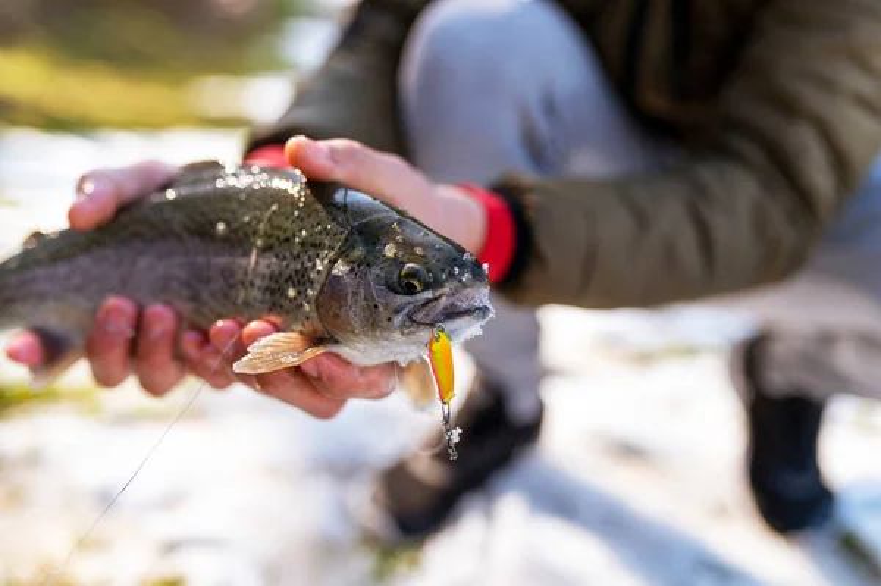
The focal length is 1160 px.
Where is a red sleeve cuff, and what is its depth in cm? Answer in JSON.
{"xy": [495, 232], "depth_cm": 75.4}
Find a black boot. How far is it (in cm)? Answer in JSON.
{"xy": [784, 454], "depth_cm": 105.0}
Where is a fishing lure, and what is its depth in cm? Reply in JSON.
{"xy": [444, 382], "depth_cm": 56.3}
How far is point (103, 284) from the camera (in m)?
0.760
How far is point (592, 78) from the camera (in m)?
0.984
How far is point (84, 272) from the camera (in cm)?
76.0
